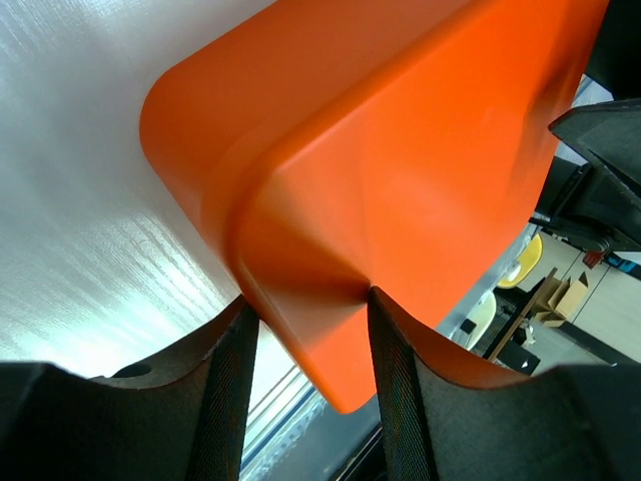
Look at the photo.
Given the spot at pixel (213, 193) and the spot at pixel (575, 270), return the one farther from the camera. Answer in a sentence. When the spot at pixel (213, 193) and the spot at pixel (575, 270) are compared by camera distance, the farther is the spot at pixel (575, 270).
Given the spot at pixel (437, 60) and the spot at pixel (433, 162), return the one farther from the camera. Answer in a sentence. When the spot at pixel (437, 60) and the spot at pixel (433, 162) are compared by camera distance, the farther is the spot at pixel (433, 162).
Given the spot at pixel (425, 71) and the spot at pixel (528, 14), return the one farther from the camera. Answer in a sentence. When the spot at pixel (425, 71) and the spot at pixel (528, 14) are compared by camera distance, the farther is the spot at pixel (528, 14).
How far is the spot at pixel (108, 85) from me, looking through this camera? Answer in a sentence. The spot at pixel (108, 85) is at a depth of 10.6 cm.
